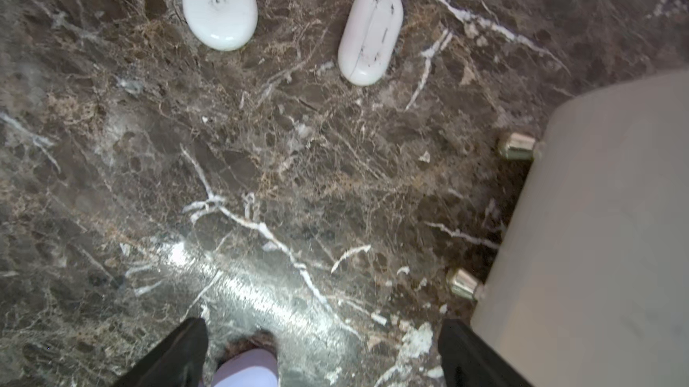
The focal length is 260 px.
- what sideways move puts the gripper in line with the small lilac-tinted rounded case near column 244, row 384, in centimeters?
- 6.4 cm to the left.
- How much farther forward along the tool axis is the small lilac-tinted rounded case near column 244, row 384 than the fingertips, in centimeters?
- Still 6.1 cm.
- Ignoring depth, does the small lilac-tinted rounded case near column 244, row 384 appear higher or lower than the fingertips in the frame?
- The small lilac-tinted rounded case near column 244, row 384 is lower in the frame.
